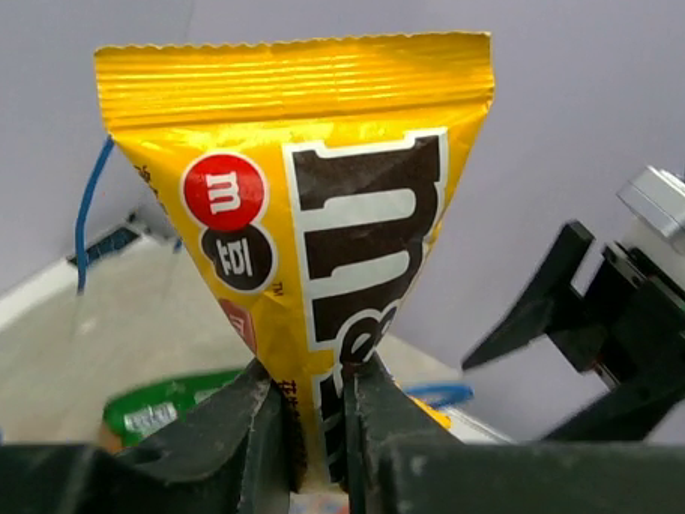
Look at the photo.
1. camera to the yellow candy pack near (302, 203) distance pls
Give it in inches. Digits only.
3
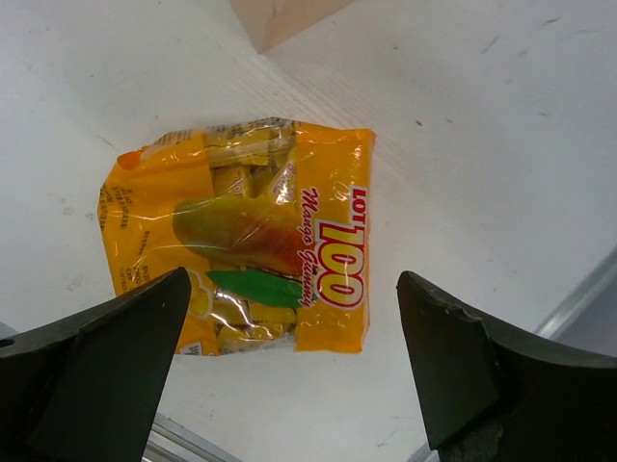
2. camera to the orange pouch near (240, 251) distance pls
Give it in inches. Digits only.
8
